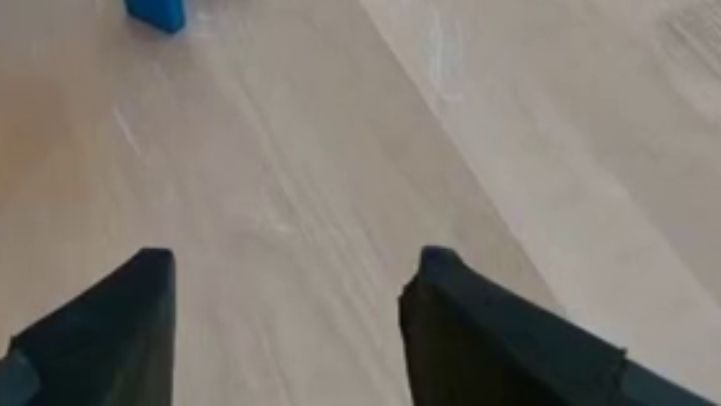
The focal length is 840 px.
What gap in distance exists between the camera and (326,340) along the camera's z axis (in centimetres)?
27.9

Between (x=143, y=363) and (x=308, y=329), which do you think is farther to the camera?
(x=308, y=329)

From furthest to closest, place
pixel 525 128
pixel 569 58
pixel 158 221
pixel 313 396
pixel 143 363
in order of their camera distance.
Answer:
pixel 569 58 → pixel 525 128 → pixel 158 221 → pixel 313 396 → pixel 143 363

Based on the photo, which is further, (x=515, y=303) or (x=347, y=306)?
(x=347, y=306)

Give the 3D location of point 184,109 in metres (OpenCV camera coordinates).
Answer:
(-0.073, -0.038, 0.339)

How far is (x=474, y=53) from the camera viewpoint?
1.187ft

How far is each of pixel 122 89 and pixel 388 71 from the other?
11.3 centimetres

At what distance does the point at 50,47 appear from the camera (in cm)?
36.0

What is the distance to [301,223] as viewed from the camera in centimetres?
30.7

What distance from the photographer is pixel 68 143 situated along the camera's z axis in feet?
1.070

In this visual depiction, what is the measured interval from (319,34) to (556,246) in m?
0.137

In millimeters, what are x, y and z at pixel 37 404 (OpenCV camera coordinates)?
(-25, 15, 62)

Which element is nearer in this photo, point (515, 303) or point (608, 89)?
point (515, 303)

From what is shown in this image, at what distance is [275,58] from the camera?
35.8 centimetres

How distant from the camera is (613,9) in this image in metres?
0.380

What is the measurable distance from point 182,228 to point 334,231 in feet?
0.181

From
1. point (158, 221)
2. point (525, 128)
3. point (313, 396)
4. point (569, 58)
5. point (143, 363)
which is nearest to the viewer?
point (143, 363)

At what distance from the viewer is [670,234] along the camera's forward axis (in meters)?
0.309

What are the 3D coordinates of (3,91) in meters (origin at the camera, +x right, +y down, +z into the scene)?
(-0.154, -0.048, 0.342)

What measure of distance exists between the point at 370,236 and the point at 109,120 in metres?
0.119

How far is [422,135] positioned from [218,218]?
0.283 ft

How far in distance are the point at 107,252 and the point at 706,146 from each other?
8.84 inches

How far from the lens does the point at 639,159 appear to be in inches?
12.95
